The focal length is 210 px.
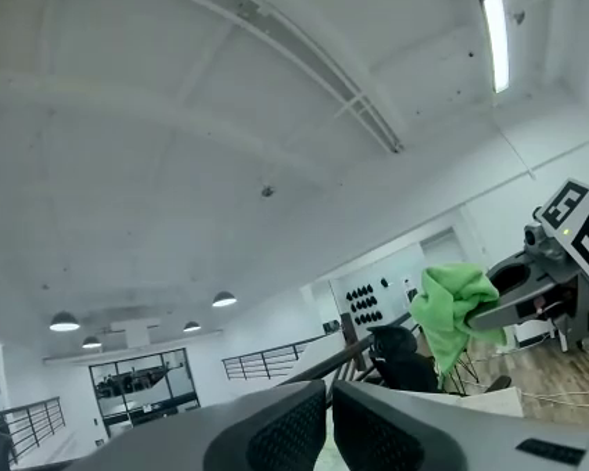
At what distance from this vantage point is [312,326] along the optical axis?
4322 millimetres

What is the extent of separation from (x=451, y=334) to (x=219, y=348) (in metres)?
6.992

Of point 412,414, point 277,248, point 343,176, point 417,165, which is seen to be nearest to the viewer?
point 412,414

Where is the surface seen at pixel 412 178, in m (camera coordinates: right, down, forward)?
(1.801, -0.963, 2.975)

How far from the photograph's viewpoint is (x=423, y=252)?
13.158 ft

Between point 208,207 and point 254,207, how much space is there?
774 millimetres

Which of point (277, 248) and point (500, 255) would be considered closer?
point (500, 255)

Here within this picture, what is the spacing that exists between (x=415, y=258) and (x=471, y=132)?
2640 mm

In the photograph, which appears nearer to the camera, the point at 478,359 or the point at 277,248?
the point at 478,359

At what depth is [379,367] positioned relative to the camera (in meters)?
0.897

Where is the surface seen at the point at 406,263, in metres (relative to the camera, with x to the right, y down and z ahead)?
(2.402, 0.556, 4.059)

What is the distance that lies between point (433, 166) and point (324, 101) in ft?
6.069

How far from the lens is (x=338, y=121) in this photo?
270.3cm

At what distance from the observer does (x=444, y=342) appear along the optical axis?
0.175 m

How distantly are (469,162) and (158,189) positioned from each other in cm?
444.9

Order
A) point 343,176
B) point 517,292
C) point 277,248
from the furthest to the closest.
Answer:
point 277,248
point 343,176
point 517,292

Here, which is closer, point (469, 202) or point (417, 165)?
point (469, 202)

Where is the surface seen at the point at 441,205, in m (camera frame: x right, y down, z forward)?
(2.124, -0.517, 2.658)

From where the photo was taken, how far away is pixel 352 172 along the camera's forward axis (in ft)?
11.891

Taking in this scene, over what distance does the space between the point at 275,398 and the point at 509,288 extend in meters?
0.287

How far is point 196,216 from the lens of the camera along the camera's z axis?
348.5cm

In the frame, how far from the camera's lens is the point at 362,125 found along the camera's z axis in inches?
109.49

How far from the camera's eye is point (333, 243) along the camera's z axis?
3734 millimetres
